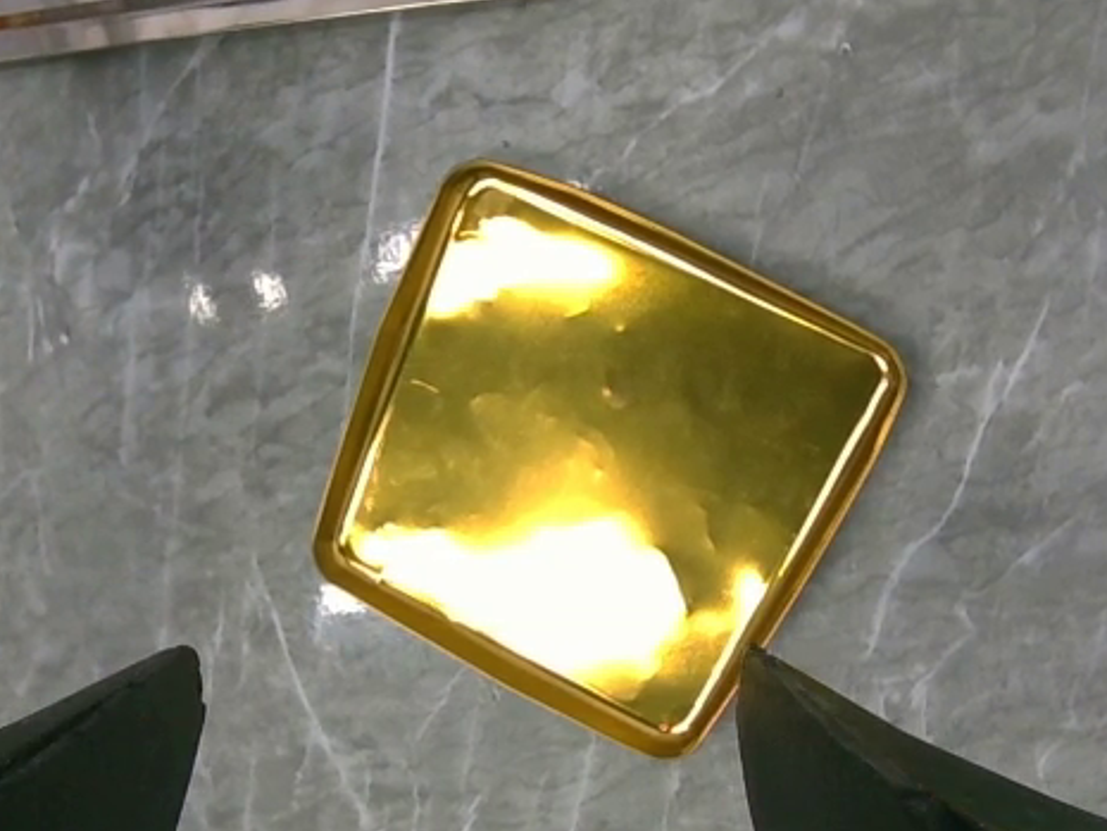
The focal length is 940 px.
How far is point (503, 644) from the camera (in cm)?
38.2
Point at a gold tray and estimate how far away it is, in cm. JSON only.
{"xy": [613, 444], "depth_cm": 34.7}
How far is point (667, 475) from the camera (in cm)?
34.3
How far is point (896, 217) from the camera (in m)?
0.299
